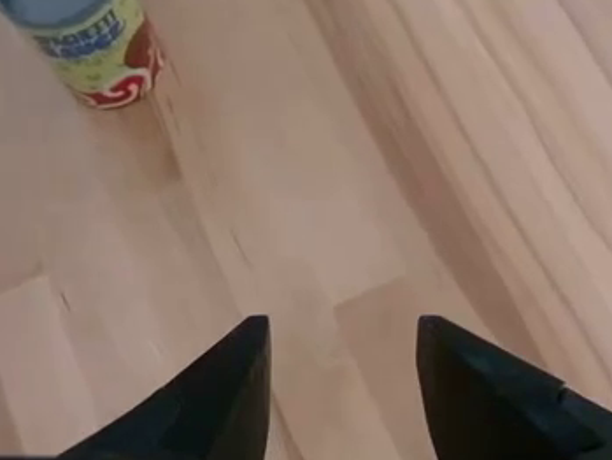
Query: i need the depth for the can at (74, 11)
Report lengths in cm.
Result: 27.1
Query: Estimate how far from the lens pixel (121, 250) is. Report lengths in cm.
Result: 32.3
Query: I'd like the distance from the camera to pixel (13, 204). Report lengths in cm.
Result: 33.0
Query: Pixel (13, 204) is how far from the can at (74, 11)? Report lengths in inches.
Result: 4.9
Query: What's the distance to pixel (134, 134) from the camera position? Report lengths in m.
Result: 0.340
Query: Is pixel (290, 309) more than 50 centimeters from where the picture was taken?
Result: No
